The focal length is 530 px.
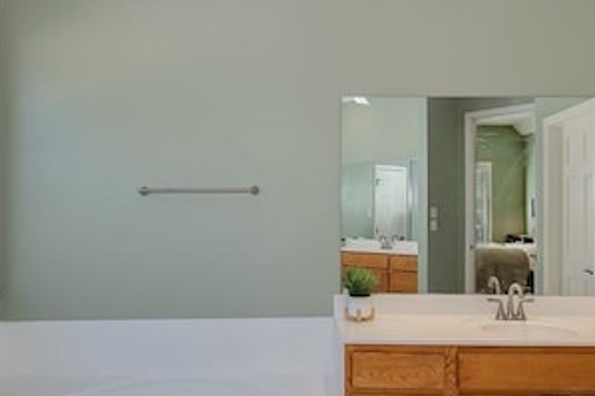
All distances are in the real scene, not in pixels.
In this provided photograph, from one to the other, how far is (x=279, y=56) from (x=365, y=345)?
4.77 ft

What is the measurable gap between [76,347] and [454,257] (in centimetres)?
194

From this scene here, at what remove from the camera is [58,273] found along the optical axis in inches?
104

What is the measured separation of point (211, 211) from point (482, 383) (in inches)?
57.2

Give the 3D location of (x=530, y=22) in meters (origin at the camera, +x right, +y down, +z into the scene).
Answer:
(1.16, -0.87, 2.71)

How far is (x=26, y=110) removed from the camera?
8.70 ft

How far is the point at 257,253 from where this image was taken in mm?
2679

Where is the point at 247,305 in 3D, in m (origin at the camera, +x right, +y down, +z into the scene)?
(-0.25, 0.54, 2.67)

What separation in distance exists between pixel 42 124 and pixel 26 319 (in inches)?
38.2

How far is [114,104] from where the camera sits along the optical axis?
8.75 feet

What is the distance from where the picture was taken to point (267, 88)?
2689mm

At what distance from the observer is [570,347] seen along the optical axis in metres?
2.13

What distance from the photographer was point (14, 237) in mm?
2627

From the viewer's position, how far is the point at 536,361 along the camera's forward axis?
2132mm

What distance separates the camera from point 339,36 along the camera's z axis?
2.70 m

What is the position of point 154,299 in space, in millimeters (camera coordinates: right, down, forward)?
(-721, 511, 2658)

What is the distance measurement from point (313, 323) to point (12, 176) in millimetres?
1663

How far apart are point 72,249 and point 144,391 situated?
0.79 m
